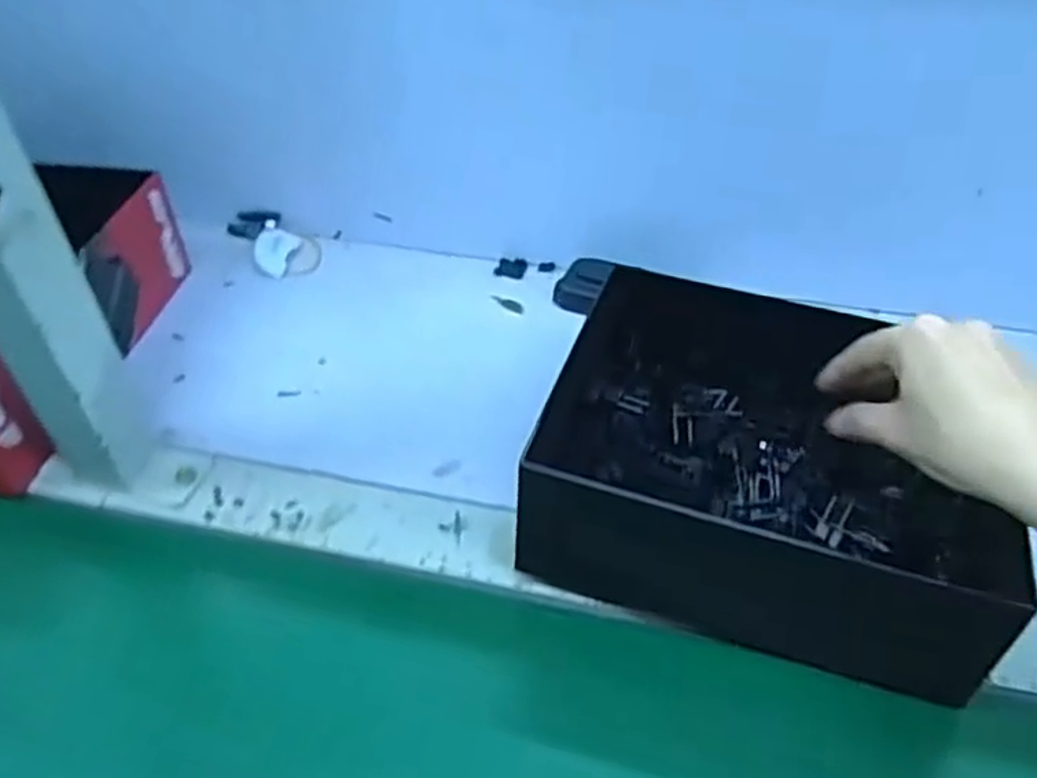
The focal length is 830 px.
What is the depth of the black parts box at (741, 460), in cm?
46.8
